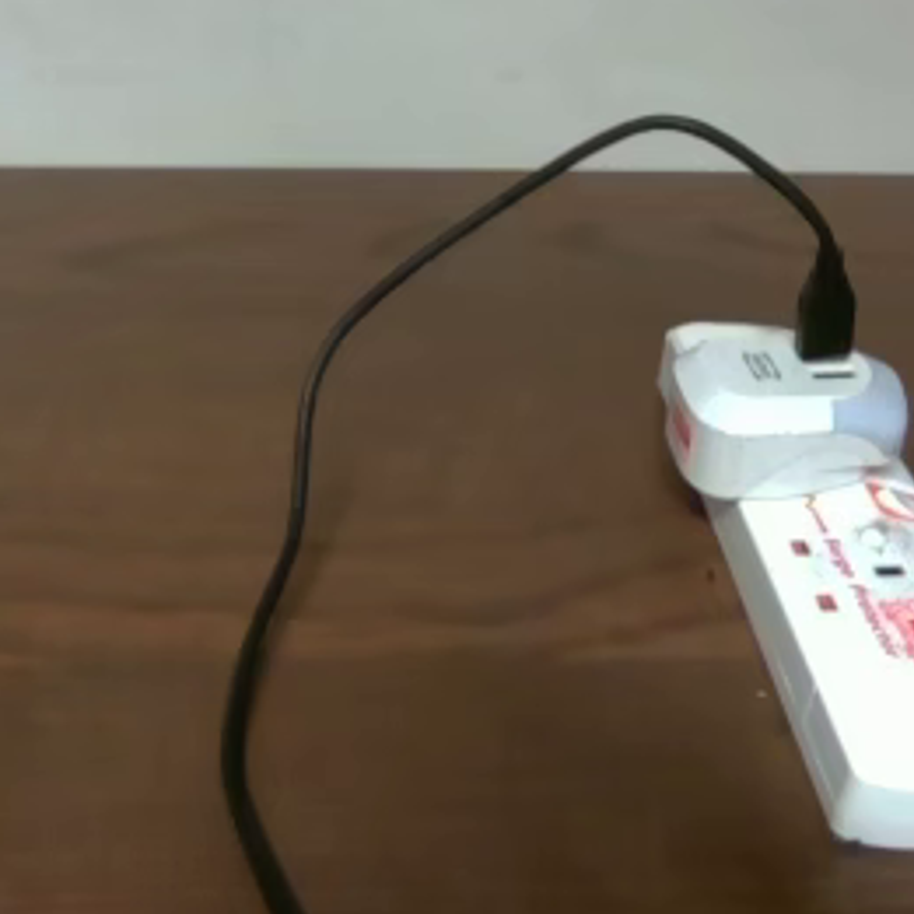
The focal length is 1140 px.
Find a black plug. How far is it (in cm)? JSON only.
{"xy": [828, 295], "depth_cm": 33.8}
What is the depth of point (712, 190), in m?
0.60
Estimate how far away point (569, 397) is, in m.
0.43
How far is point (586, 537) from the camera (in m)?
0.36
